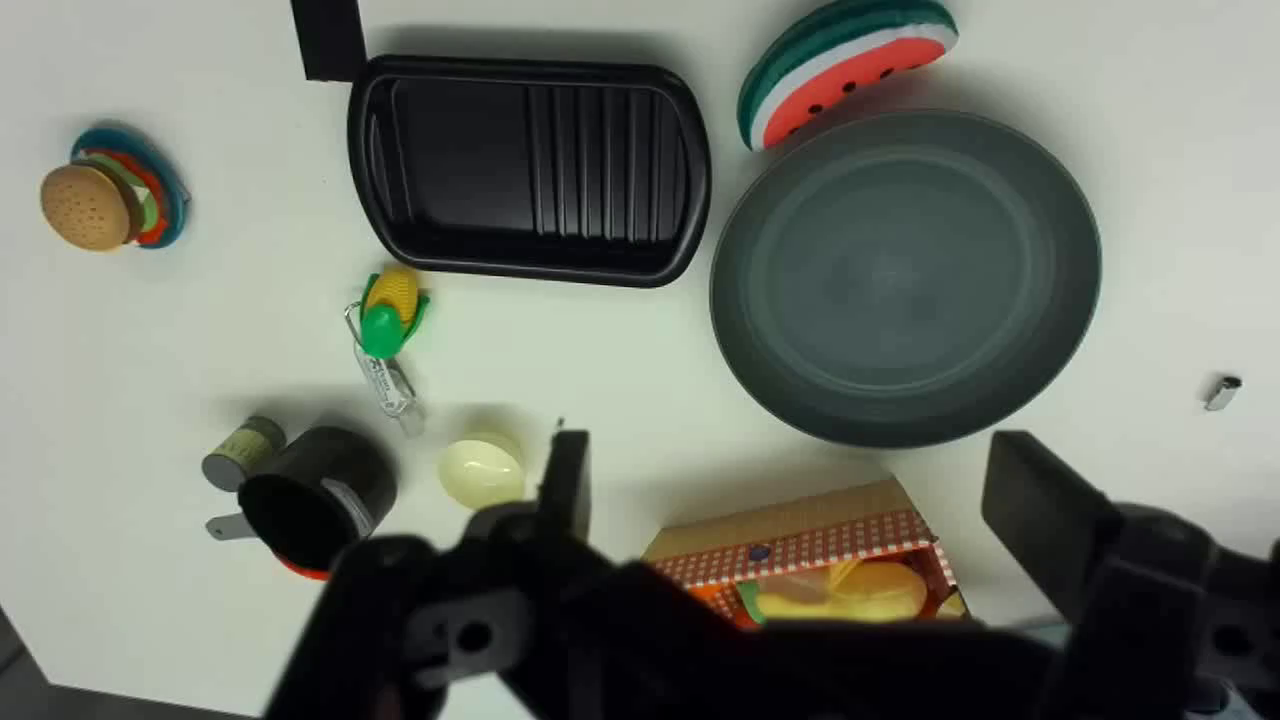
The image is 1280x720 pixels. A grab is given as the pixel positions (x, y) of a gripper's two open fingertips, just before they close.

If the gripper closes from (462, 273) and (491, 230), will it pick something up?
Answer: Yes

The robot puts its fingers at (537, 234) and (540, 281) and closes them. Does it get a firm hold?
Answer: Yes

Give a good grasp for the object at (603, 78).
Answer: [[542, 223], [557, 292]]

